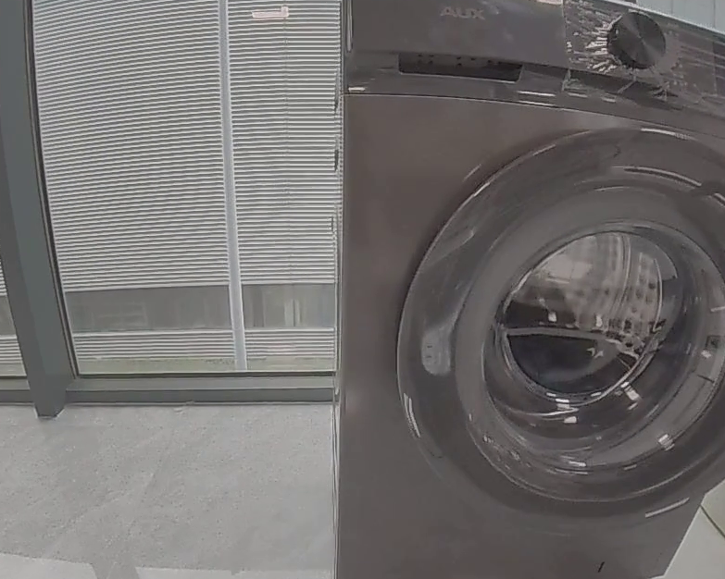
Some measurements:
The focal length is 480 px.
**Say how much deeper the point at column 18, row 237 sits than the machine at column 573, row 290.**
Roughly 0.490 metres.

